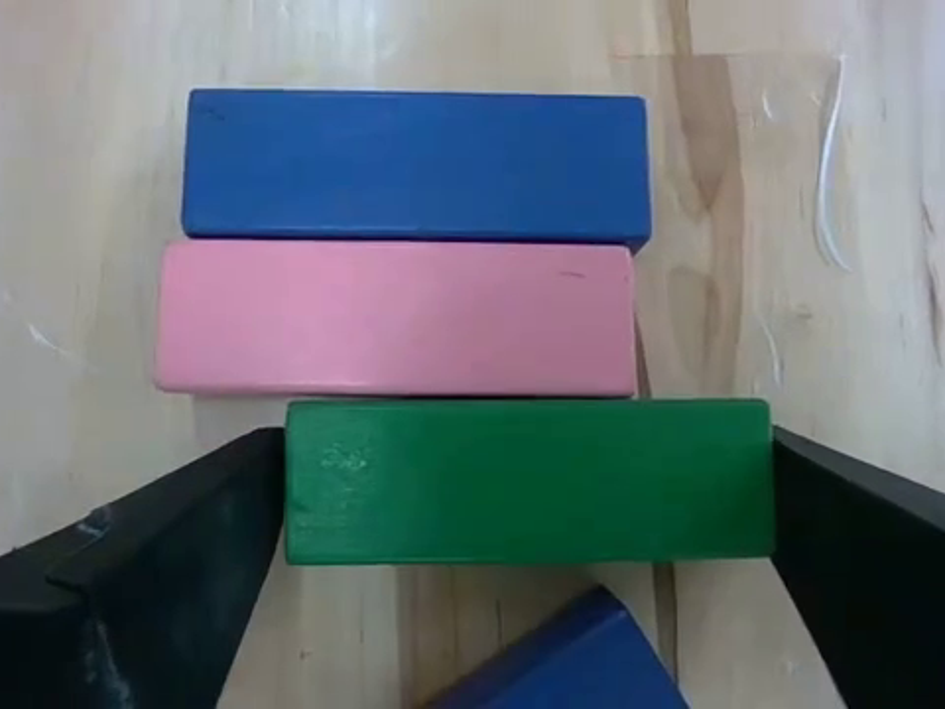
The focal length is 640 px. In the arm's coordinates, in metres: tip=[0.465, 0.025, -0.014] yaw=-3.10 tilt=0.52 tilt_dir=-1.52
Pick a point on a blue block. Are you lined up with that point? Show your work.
Blue block: pixel (312, 164)
Where the gripper would land: (530, 459)
Offset right in the image ≈ -0.034 m
Offset up in the image ≈ 0.043 m
Image right, in the arm's axes = (cos(yaw), sin(yaw)) = (cos(-3.10), sin(-3.10)) = (-0.999, -0.042)
Image up, in the arm's axes = (-sin(yaw), cos(yaw)) = (0.042, -0.999)
Move = offset right × image right + offset up × image up = -0.034 × (-0.999, -0.042) + 0.043 × (0.042, -0.999) = (0.036, -0.042) m
Target = tip + move = (0.465, 0.025) + (0.036, -0.042) = (0.501, -0.017) m
Length of the move = √(0.036² + (-0.042)²) = 0.055 m
Lined up (within 0.02 m)? 0.055 ≥ 0.02, so no
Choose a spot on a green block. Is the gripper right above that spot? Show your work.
Green block: pixel (430, 481)
Where the gripper would land: (530, 459)
Offset right in the image ≈ -0.016 m
Offset up in the image ≈ -0.003 m
Image right, in the arm's axes = (cos(yaw), sin(yaw)) = (cos(-3.10), sin(-3.10)) = (-0.999, -0.042)
Image up, in the arm's axes = (-sin(yaw), cos(yaw)) = (0.042, -0.999)
Move = offset right × image right + offset up × image up = -0.016 × (-0.999, -0.042) + (-0.003) × (0.042, -0.999) = (0.016, 0.004) m
Target = tip + move = (0.465, 0.025) + (0.016, 0.004) = (0.481, 0.029) m
Length of the move = √(0.016² + 0.004²) = 0.016 m
Lined up (within 0.02 m)? 0.016 < 0.02, so yes
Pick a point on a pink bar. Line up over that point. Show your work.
Pink bar: pixel (390, 318)
Where the gripper would land: (530, 459)
Offset right in the image ≈ -0.022 m
Offset up in the image ≈ 0.021 m
Image right, in the arm's axes = (cos(yaw), sin(yaw)) = (cos(-3.10), sin(-3.10)) = (-0.999, -0.042)
Image up, in the arm's axes = (-sin(yaw), cos(yaw)) = (0.042, -0.999)
Move = offset right × image right + offset up × image up = -0.022 × (-0.999, -0.042) + 0.021 × (0.042, -0.999) = (0.023, -0.020) m
Target = tip + move = (0.465, 0.025) + (0.023, -0.020) = (0.488, 0.005) m
Length of the move = √(0.023² + (-0.020)²) = 0.030 m
Lined up to begin with (within 0.02 m)? 0.030 ≥ 0.02, so no
